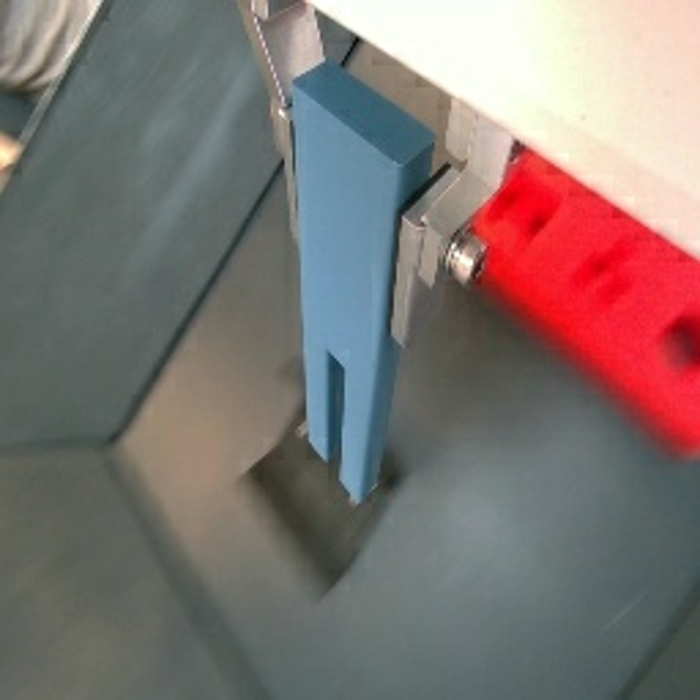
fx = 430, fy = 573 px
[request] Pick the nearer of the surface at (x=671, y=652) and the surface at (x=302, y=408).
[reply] surface at (x=671, y=652)
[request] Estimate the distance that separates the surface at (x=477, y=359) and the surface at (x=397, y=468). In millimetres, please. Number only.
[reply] 108
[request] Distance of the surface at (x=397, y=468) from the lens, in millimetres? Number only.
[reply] 410
